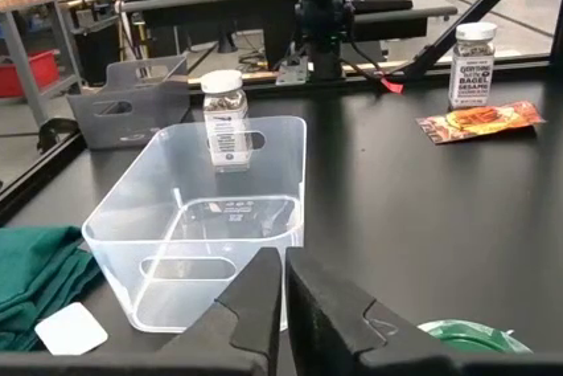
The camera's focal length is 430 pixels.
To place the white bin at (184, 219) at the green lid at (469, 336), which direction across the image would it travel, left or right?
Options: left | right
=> right
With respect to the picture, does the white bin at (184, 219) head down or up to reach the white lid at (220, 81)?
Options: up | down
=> up
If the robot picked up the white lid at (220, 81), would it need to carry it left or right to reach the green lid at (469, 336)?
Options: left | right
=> right
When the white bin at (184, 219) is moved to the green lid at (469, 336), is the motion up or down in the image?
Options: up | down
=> down
